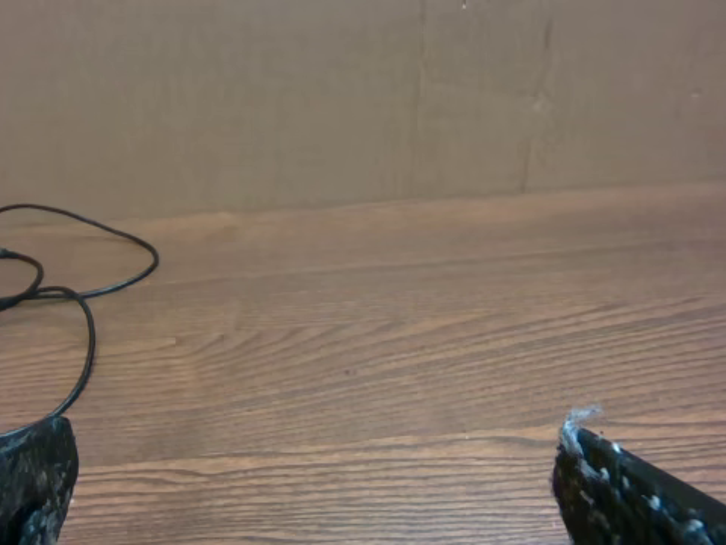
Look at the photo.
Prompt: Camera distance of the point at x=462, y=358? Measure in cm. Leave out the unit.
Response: 37.0

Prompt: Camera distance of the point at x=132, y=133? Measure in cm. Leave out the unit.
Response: 54.8

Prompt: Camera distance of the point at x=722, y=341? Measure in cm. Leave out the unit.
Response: 38.9

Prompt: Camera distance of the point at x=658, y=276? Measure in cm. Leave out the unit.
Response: 47.1

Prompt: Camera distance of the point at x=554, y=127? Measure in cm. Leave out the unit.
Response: 61.8

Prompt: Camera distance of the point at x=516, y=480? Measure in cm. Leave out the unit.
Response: 28.1

